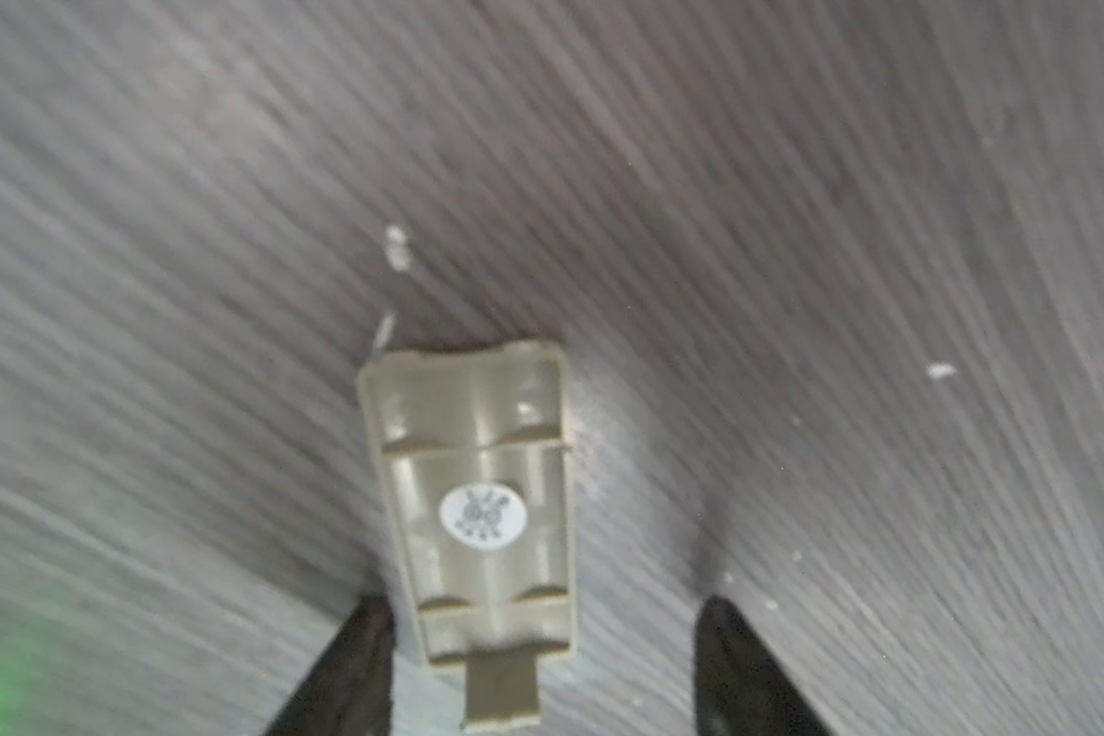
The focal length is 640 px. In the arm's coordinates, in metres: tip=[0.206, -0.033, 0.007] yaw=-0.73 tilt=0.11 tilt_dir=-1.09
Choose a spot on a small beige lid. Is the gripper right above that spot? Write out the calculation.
Small beige lid: pixel (480, 503)
Going straight down, the gripper lands at: (531, 630)
Error right in the image ≈ -0.007 m
Error up in the image ≈ 0.026 m
Image right, in the arm's axes = (cos(yaw), sin(yaw)) = (cos(-0.73), sin(-0.73)) = (0.745, -0.667)
Image up, in the arm's axes = (-sin(yaw), cos(yaw)) = (0.667, 0.745)
Move = error right * image right + error up * image up = -0.007 * (0.745, -0.667) + 0.026 * (0.667, 0.745) = (0.012, 0.024) m
Target = tip + move = (0.206, -0.033) + (0.012, 0.024) = (0.218, -0.009) m
Length of the move = sqrt(0.012^2 + 0.024^2) = 0.027 m
Lined up (within 0.02 m)? 0.027 >= 0.02, so no
